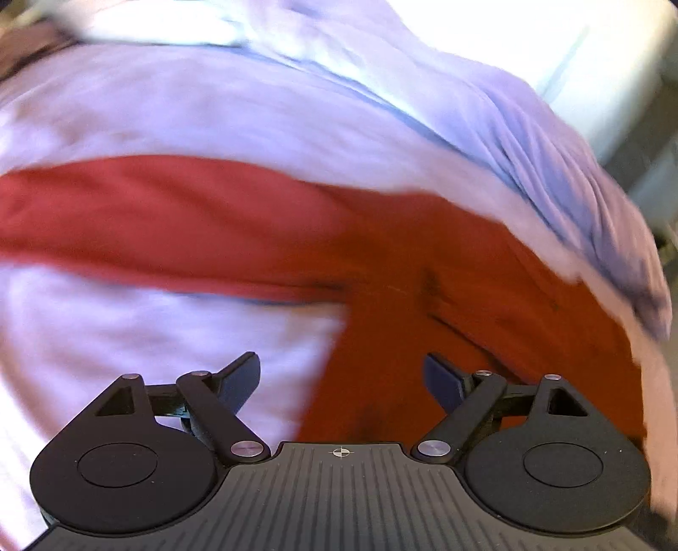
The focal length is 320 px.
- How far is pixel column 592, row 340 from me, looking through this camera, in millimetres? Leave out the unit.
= 316
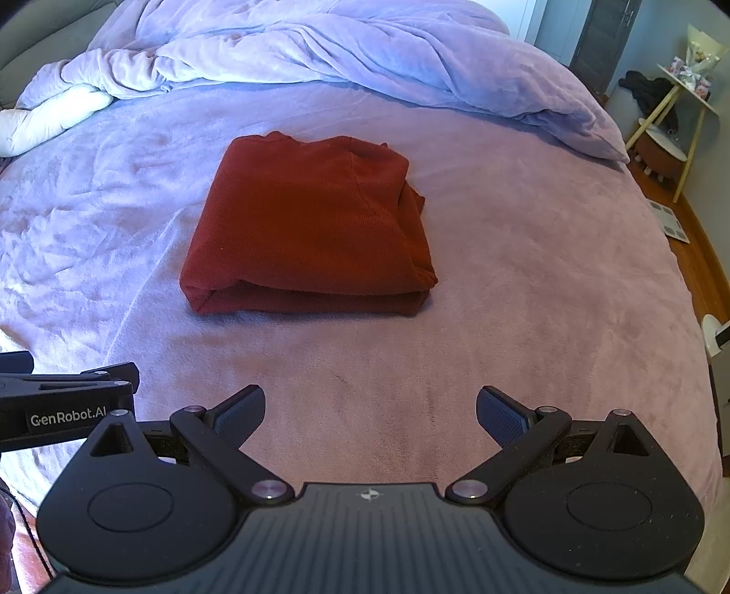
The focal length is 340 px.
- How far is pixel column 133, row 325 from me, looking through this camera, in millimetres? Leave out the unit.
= 287
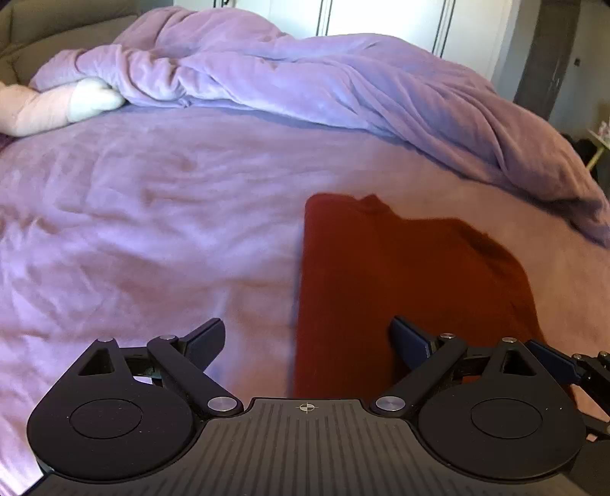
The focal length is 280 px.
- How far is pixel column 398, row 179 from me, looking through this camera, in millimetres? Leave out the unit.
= 382
